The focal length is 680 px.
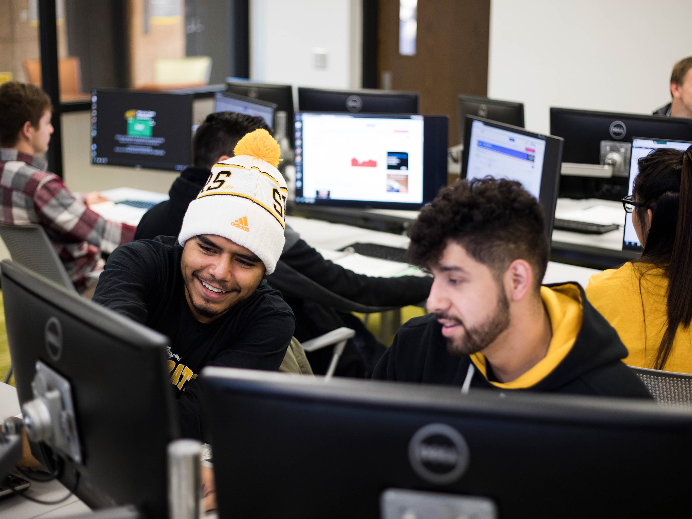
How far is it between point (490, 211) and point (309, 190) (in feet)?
6.18

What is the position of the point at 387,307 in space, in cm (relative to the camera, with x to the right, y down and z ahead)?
(14, 17, 236)

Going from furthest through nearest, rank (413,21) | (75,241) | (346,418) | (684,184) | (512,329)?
(413,21) → (75,241) → (684,184) → (512,329) → (346,418)

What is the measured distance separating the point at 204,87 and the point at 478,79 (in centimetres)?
229

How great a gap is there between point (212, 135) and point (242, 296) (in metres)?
1.01

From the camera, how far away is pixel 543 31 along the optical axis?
15.9 feet

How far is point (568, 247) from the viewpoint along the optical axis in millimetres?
2855

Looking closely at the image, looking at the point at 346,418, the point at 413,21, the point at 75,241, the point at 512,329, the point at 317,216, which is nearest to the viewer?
the point at 346,418

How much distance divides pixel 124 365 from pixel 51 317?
0.20 meters

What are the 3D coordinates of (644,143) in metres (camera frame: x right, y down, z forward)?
(1.03, -0.40, 2.34)

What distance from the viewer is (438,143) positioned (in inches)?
111

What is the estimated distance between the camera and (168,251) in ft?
5.54

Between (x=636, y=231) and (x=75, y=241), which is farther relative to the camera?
(x=75, y=241)

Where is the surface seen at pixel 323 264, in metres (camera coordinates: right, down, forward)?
(-0.07, 0.02, 2.23)

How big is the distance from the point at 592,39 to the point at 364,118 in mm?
2612

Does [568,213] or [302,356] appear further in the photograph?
[568,213]

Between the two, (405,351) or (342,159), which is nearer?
(405,351)

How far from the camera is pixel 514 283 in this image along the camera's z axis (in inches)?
46.6

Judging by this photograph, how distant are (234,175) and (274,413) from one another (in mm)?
965

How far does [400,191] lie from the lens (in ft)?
9.50

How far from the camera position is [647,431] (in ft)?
2.17

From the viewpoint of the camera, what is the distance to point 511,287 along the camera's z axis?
3.89ft

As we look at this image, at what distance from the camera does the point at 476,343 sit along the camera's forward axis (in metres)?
1.16
